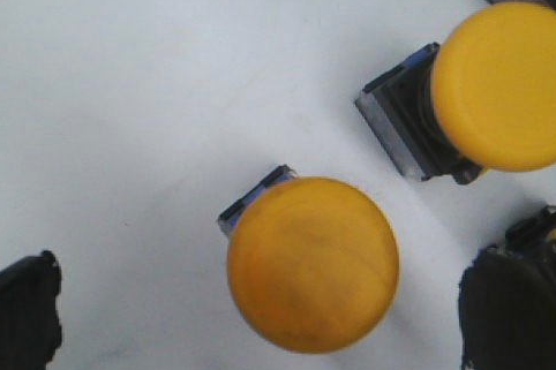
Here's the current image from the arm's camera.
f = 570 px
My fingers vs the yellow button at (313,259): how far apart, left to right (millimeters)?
Right by 11 mm
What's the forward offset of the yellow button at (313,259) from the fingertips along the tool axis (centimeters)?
1.0 cm
